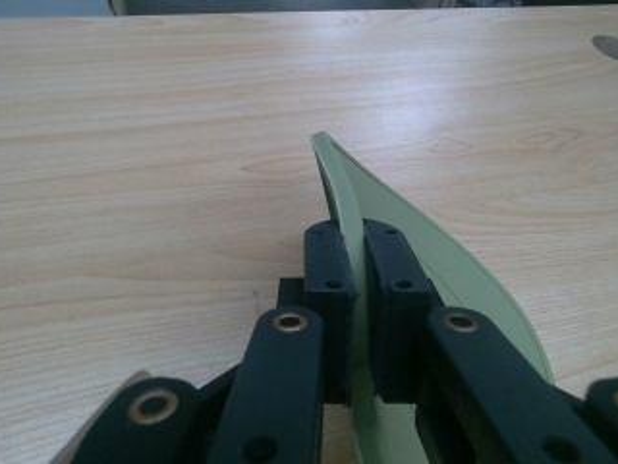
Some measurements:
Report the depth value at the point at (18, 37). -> 29.5 cm
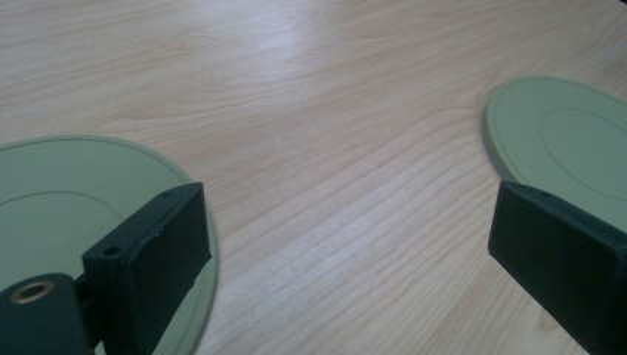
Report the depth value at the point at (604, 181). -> 21.2 cm
